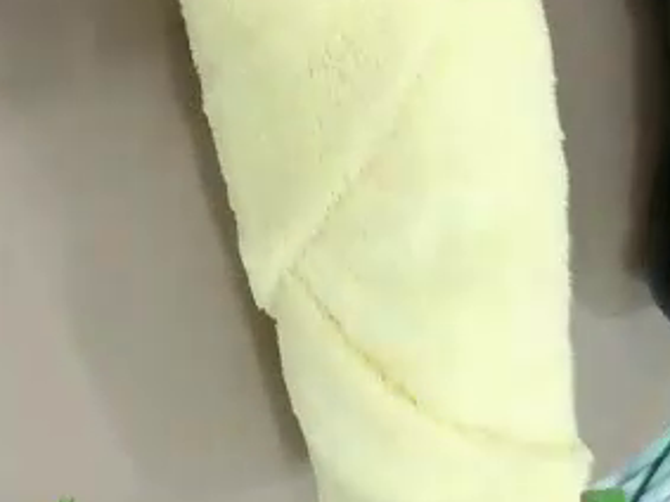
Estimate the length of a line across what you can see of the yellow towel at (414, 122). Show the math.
Real size ≈ 8.1 cm
Edge pixels: (221, 173), (555, 86)
Apparent size = √((555 - 221)² + (173 - 86)²) = 345 px
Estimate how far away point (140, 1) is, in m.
0.200
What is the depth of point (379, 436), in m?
0.204
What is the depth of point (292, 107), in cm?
17.2
